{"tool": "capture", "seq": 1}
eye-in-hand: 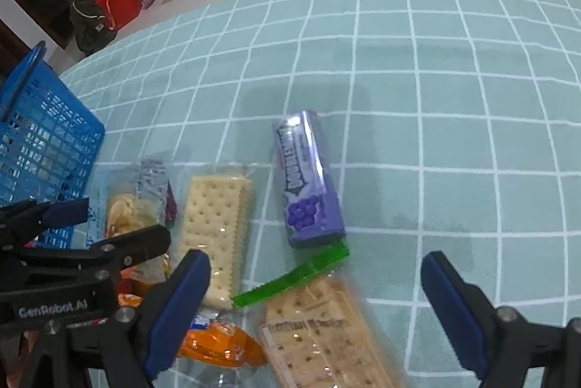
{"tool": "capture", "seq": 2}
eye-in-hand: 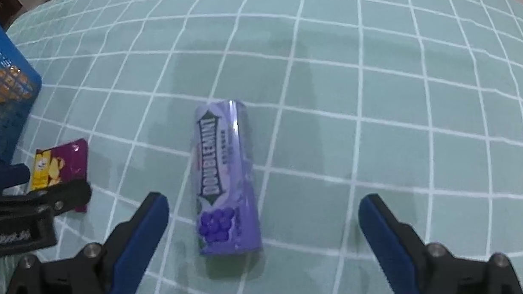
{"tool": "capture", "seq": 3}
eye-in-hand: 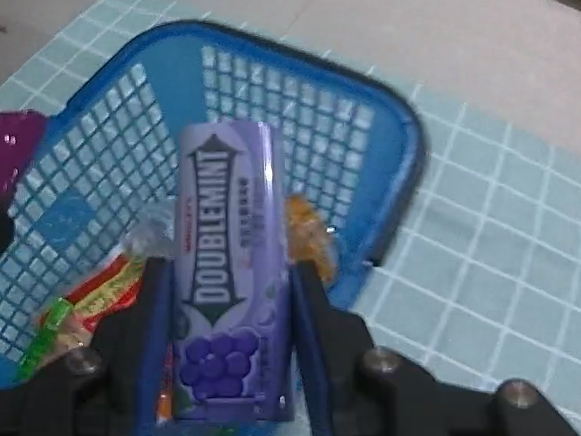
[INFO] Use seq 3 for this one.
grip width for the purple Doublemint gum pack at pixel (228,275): 1.2 inches
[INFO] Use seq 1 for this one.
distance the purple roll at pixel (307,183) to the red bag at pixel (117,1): 77.0 inches
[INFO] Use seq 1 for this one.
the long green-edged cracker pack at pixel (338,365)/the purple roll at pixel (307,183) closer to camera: the long green-edged cracker pack
